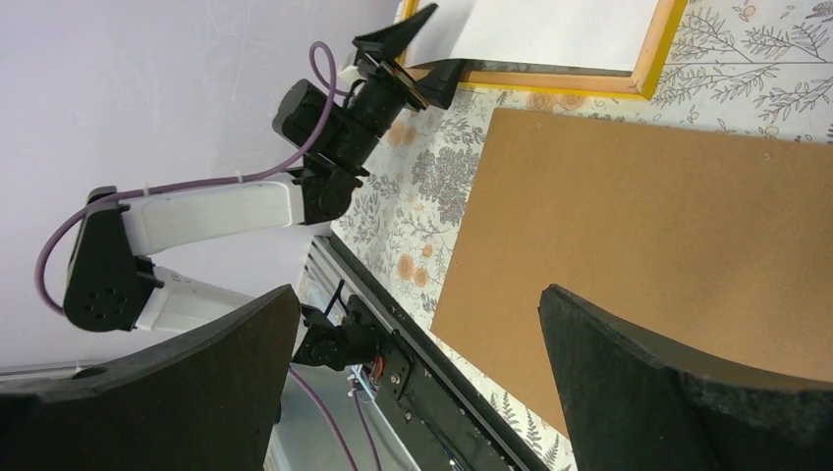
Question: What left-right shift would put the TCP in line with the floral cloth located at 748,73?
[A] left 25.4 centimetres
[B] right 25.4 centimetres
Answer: B

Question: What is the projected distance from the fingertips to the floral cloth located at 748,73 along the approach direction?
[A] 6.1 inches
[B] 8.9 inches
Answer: B

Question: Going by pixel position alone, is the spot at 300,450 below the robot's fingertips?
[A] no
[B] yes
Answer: B

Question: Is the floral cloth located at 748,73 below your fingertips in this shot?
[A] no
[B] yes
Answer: A

